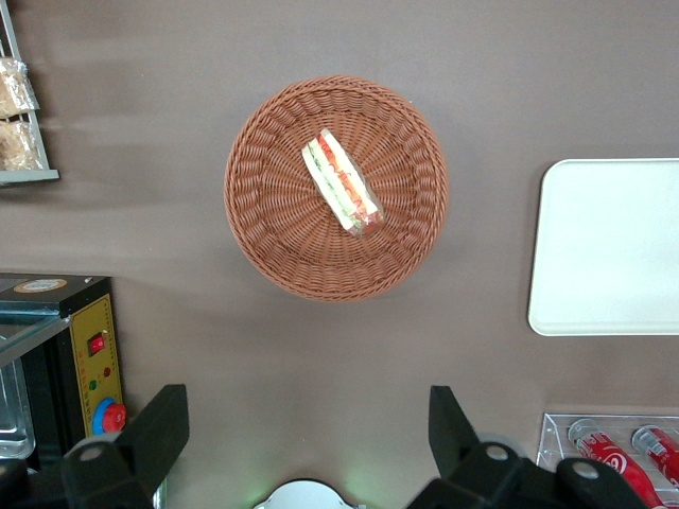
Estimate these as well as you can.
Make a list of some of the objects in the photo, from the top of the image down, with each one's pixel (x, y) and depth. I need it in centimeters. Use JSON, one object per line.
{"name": "packaged bread", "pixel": [336, 176], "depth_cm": 49.2}
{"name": "round wicker basket", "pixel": [277, 215], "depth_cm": 58.8}
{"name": "white rectangular tray", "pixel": [606, 262], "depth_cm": 60.7}
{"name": "black toaster oven", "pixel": [61, 384], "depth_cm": 52.9}
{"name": "red soda can", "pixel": [586, 435], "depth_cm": 65.7}

